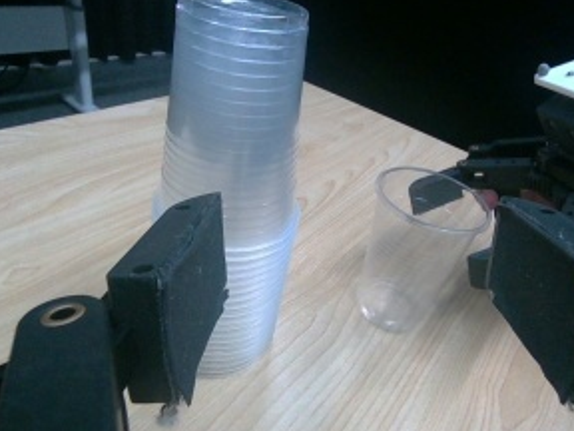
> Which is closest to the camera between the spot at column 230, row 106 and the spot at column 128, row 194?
spot at column 230, row 106
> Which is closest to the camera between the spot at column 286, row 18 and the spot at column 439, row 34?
spot at column 286, row 18
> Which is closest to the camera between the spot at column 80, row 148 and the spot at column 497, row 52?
spot at column 80, row 148
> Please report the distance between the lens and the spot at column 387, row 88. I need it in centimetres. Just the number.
115.2
